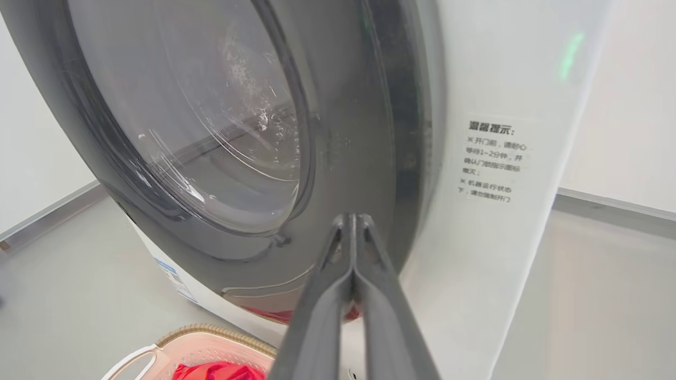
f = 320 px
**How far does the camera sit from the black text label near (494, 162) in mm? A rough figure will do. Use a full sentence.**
The z-distance from the camera to the black text label near (494, 162) is 127 millimeters.

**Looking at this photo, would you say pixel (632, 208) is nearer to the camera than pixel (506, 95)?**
no

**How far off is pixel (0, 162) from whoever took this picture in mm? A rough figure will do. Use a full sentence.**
Pixel (0, 162) appears at a camera distance of 751 millimeters.

